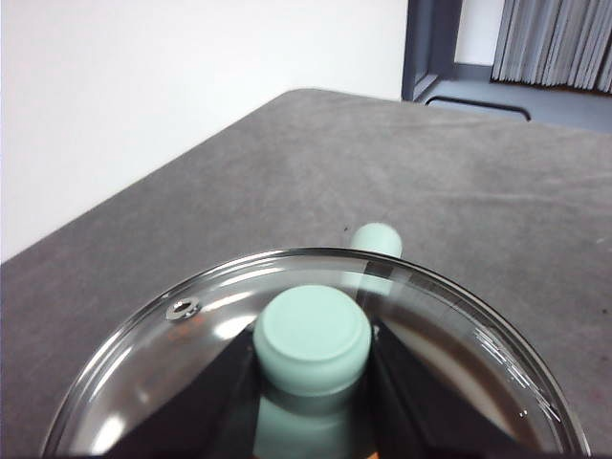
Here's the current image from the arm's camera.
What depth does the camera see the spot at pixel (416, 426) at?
73 millimetres

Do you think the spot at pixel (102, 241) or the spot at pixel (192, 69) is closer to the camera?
the spot at pixel (102, 241)

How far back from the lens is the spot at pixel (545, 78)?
2872 millimetres

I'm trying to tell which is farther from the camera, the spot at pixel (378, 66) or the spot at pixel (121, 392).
the spot at pixel (378, 66)

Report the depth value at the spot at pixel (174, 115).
599 millimetres

